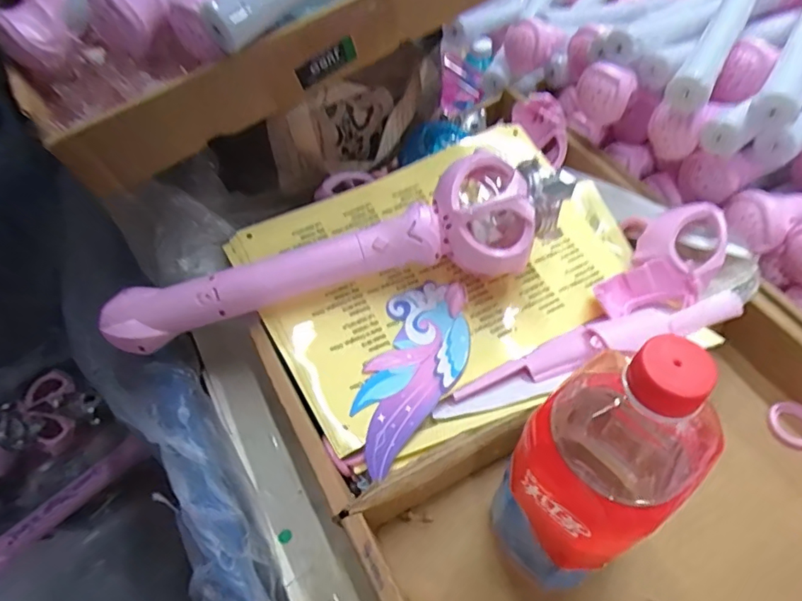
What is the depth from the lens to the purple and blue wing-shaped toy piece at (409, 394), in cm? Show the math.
Edge pixels: (450, 283), (375, 481)
Physical size across the line of sight ≈ 16.4 cm
Size in pixels = sqrt((450 - 375)^2 + (481 - 283)^2) = 212 px
Focal length ≈ 530 px
Distance = focal length * physical size / size in pixels = 530 * 16.4 / 212 = 41.0 cm
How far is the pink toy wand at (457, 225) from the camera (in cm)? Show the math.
Edge pixels: (119, 294), (570, 196)
Physical size across the line of sight ≈ 36.8 cm
Size in pixels = sqrt((570 - 119)^2 + (294 - 196)^2) = 462 px
Distance = focal length * physical size / size in pixels = 530 * 36.8 / 462 = 42.2 cm
